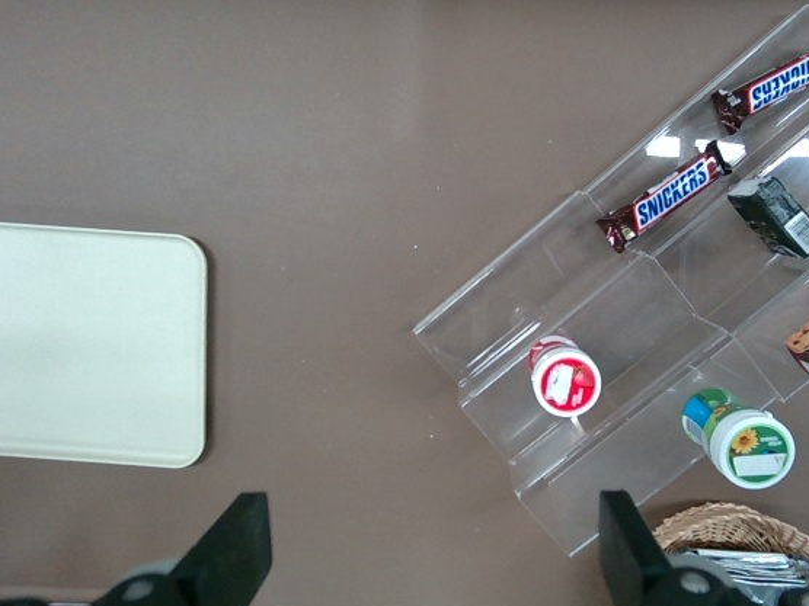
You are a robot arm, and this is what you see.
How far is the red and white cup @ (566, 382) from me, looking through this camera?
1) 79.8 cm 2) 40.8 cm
2) 40.8 cm
